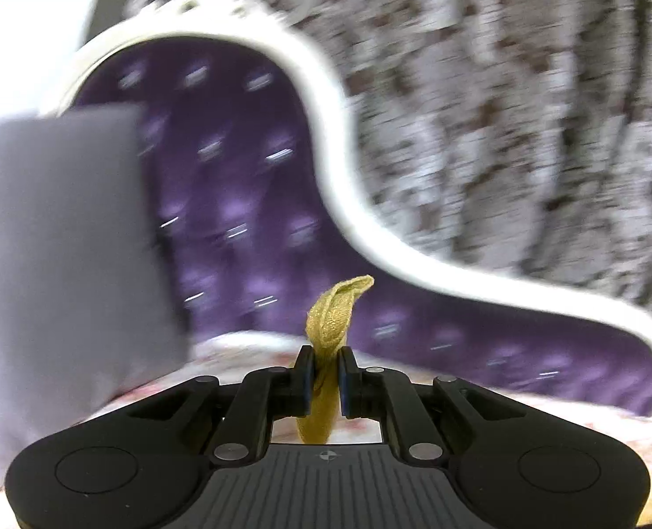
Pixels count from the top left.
Estimate how far from the lens the surface at [188, 300] is.
A: 25 cm
B: 49 cm
C: 94 cm
B

In the actual world, the surface at [342, 22] is how far from the surface at [293, 339]?
A: 51 cm
B: 104 cm
C: 209 cm
D: 422 cm
A

If you measured straight from the surface at [359, 43] to the surface at [428, 346] with a ruler, what would you get?
A: 48 cm
B: 23 cm
C: 104 cm
D: 222 cm
A

The surface at [535, 340] is how far from the camera?
A: 42 cm
B: 196 cm
C: 91 cm
A

